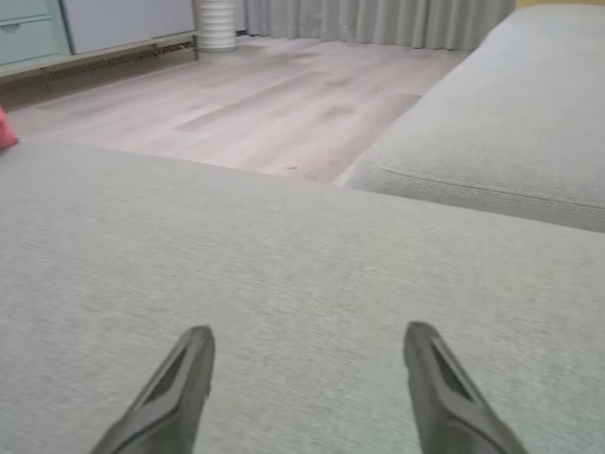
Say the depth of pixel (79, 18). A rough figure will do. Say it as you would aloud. Eighty-seven inches
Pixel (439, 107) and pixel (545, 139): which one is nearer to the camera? Pixel (545, 139)
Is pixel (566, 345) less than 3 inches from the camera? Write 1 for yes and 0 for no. 0
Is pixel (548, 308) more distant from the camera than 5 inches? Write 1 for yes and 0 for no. 1
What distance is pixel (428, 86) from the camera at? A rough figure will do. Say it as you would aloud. Ninety-six inches
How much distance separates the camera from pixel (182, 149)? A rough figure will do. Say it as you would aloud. Sixty-four inches
